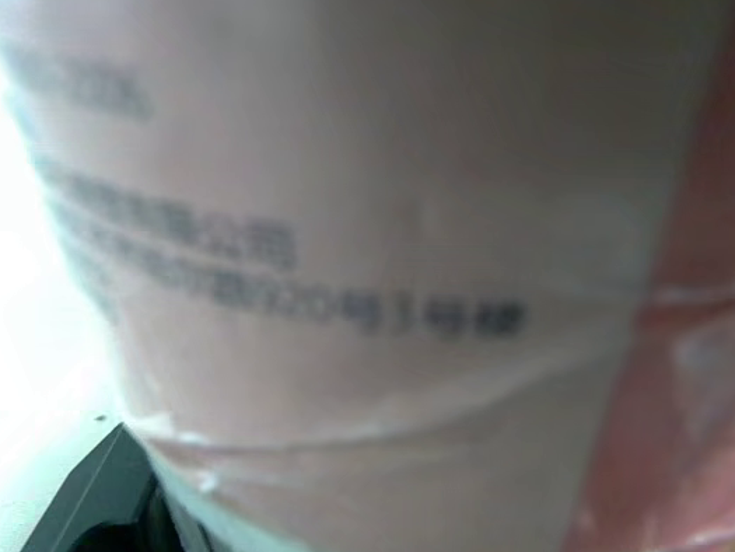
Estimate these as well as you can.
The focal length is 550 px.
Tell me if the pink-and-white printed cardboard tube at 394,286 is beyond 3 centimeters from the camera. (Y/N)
Y
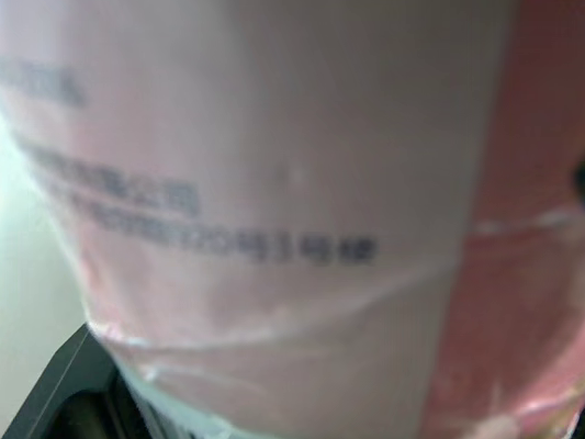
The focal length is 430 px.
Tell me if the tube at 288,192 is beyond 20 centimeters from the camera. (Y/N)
N
